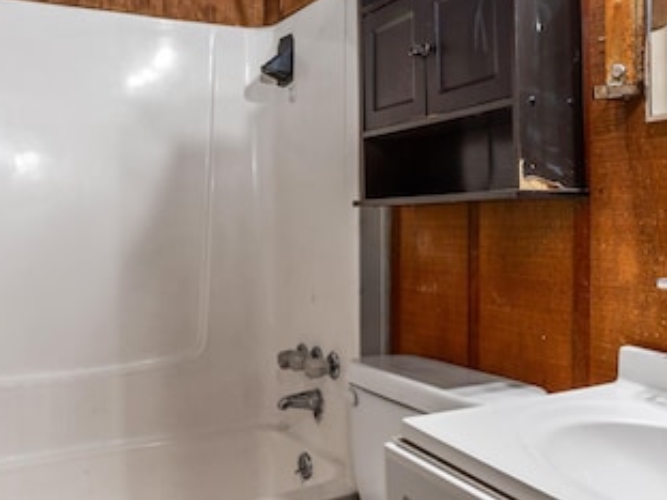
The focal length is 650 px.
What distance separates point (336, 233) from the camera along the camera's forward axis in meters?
1.94

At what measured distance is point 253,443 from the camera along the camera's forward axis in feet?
7.64

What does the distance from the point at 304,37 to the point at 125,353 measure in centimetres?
122

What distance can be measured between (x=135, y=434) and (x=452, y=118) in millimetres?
1552

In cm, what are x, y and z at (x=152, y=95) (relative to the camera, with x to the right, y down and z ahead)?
(-64, -54, 226)

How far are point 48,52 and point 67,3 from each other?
0.69 feet

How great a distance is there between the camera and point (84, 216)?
2149mm

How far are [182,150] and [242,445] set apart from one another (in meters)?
1.07

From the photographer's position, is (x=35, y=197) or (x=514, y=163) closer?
(x=514, y=163)

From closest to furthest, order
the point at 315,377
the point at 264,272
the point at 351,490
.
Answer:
the point at 351,490, the point at 315,377, the point at 264,272

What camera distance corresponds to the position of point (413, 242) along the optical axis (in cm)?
172

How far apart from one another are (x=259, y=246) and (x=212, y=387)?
0.54 m

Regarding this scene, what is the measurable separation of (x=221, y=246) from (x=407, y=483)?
1607 mm

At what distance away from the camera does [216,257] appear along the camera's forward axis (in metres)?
2.36

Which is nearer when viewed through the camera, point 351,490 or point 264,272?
point 351,490

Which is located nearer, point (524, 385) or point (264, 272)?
point (524, 385)

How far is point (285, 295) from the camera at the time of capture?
230 centimetres

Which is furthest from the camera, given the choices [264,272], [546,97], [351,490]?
[264,272]

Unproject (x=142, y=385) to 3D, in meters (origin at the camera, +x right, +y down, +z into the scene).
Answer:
(-0.66, 0.46, 2.22)

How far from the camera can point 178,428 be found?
2.27 meters

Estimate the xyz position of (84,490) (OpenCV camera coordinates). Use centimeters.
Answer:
(-80, 77, 207)

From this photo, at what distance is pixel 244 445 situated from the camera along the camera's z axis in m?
2.31

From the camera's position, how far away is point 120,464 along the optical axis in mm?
2141
